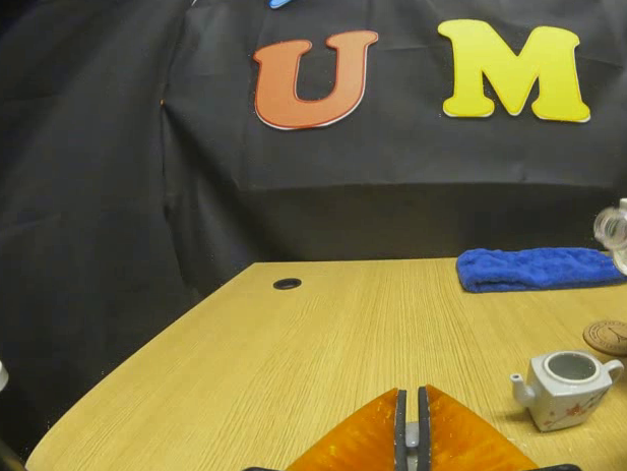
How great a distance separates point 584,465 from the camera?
109 millimetres

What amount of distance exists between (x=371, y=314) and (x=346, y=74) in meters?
0.59

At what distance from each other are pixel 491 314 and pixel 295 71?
0.72m

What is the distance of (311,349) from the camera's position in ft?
1.21

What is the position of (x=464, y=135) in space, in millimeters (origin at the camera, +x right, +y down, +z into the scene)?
(300, -244, 595)

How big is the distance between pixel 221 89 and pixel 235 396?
0.76 meters

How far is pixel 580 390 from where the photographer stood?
5.59 inches

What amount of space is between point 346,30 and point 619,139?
715 mm

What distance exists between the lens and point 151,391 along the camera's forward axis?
0.982 ft

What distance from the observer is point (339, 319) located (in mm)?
440

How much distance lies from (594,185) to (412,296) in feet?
1.65

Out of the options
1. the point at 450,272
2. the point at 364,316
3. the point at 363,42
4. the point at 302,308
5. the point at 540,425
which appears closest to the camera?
the point at 540,425

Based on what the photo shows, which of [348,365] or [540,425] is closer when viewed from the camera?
[540,425]

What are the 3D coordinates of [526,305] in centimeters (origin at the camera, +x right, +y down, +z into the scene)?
(30.4, 11.5, 38.5)

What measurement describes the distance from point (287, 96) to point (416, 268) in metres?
0.53

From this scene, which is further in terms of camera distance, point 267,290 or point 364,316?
point 267,290

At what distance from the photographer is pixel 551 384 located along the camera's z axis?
159 mm

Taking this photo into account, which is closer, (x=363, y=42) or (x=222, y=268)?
(x=363, y=42)

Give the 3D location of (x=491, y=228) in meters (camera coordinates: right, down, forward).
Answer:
(0.367, -0.022, 0.604)

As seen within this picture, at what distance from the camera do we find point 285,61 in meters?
0.70

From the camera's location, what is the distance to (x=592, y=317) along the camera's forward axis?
0.30m

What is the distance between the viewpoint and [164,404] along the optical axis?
27.5 centimetres

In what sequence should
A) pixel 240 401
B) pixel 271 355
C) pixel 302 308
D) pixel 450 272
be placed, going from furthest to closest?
pixel 450 272
pixel 302 308
pixel 271 355
pixel 240 401
